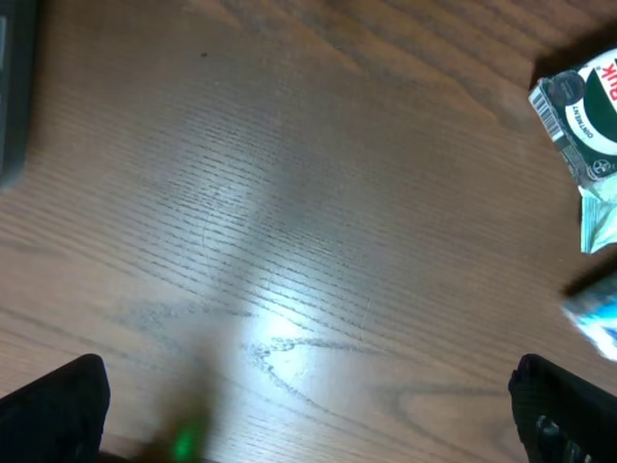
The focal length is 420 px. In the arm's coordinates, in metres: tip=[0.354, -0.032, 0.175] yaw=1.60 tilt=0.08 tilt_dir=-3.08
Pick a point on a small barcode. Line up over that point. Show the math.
Small barcode: pixel (537, 97)
Where the gripper would land: (304, 180)
Error right in the picture ≈ 0.129 m
Error up in the picture ≈ 0.053 m
Picture right, in the arm's axes = (cos(yaw), sin(yaw)) = (cos(1.60), sin(1.60)) = (-0.029, 1.000)
Picture up, in the arm's axes = (-sin(yaw), cos(yaw)) = (-1.000, -0.029)
Move = error right * picture right + error up * picture up = 0.129 * (-0.029, 1.000) + 0.053 * (-1.000, -0.029) = (-0.057, 0.127) m
Target = tip + move = (0.354, -0.032) + (-0.057, 0.127) = (0.297, 0.095) m
Length of the move = sqrt((-0.057)^2 + 0.127^2) = 0.139 m
Lined up already (within 0.02 m)? 0.139 >= 0.02, so no
